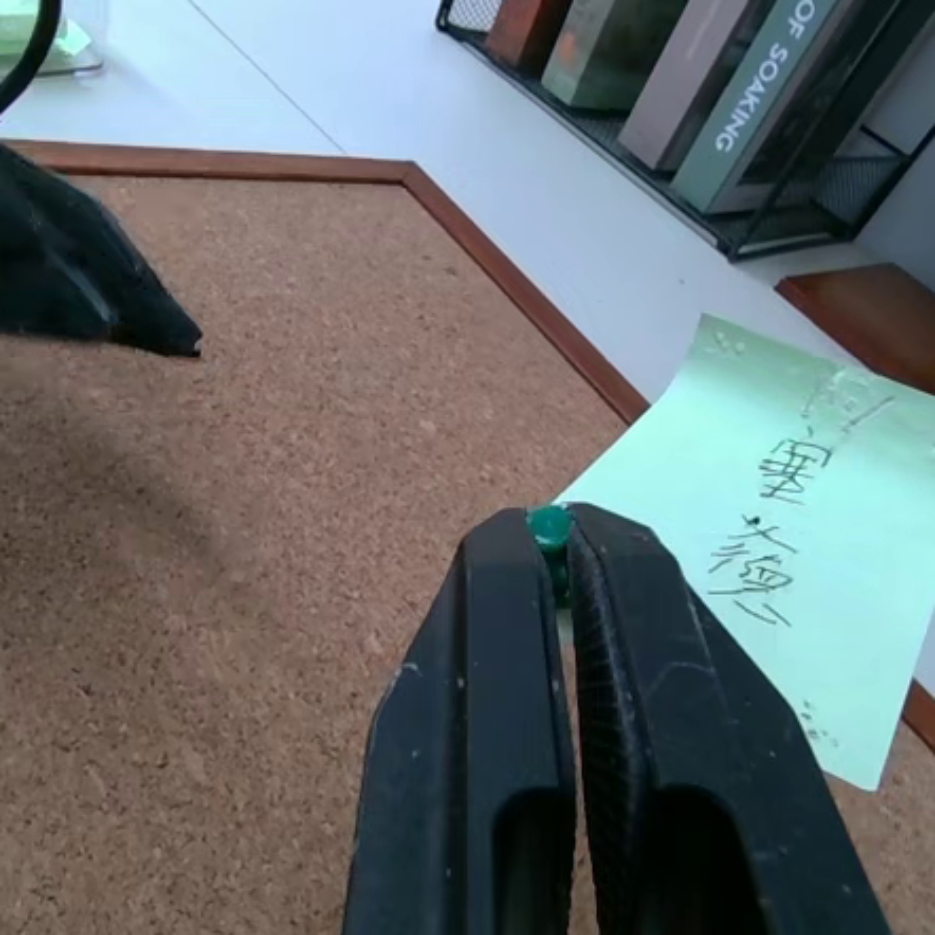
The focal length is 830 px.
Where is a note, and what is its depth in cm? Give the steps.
Location: (809, 485)
Edges: (583, 475), (934, 605)
Size in pixels = sqrt((934 - 583)^2 + (605 - 475)^2) = 374 px
Physical size ≈ 5.8 cm
Depth = focal length * physical size / size in pixels = 830 * 5.8 / 374 = 12.9 cm
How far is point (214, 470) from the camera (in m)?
0.215
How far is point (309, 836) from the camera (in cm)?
15.9
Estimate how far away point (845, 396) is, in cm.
14.5
